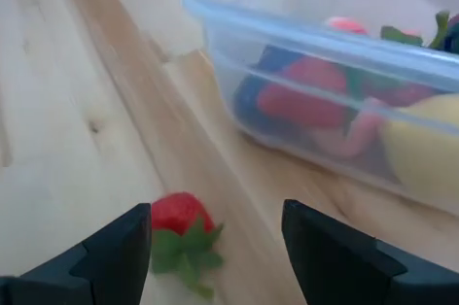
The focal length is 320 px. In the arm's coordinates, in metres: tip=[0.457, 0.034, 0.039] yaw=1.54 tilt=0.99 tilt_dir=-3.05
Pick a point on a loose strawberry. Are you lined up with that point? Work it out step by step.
Loose strawberry: at (180, 220)
Going straight down, the gripper lands at: (220, 236)
Offset right in the image ≈ -0.014 m
Offset up in the image ≈ 0.003 m
Image right, in the arm's axes = (cos(yaw), sin(yaw)) = (cos(1.54), sin(1.54)) = (0.031, 1.000)
Image up, in the arm's axes = (-sin(yaw), cos(yaw)) = (-1.000, 0.031)
Move = offset right · image right + offset up · image up = -0.014 · (0.031, 1.000) + 0.003 · (-1.000, 0.031) = (-0.003, -0.014) m
Target = tip + move = (0.457, 0.034) + (-0.003, -0.014) = (0.454, 0.020) m
Length of the move = √((-0.003)² + (-0.014)²) = 0.014 m
Lined up (within 0.02 m)? 0.014 < 0.02, so yes
